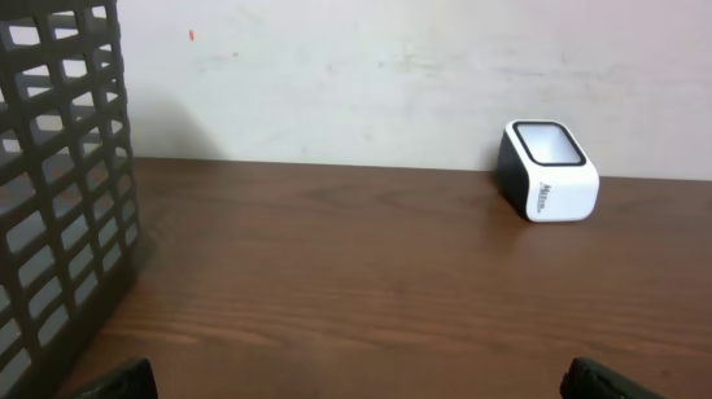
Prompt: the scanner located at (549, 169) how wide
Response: 11.7 centimeters

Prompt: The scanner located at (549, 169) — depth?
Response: 46.2 centimeters

